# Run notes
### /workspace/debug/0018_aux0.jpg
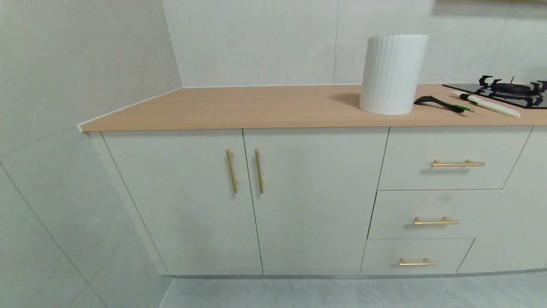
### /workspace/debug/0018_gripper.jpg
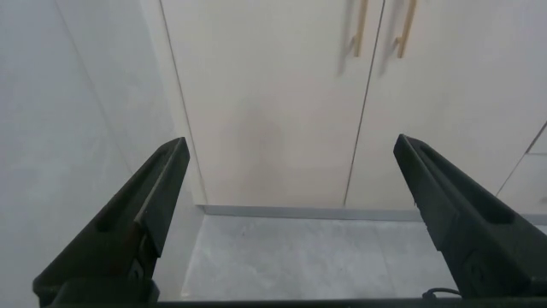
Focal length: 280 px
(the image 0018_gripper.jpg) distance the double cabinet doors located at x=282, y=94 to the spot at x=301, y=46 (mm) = 106
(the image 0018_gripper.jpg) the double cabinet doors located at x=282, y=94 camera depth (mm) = 602
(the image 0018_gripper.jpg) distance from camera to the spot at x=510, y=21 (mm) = 500
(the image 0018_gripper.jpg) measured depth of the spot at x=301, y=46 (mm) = 539
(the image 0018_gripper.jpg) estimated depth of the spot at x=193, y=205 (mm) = 804
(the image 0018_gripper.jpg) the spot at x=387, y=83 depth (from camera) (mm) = 581
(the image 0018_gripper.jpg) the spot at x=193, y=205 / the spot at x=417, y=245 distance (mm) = 683
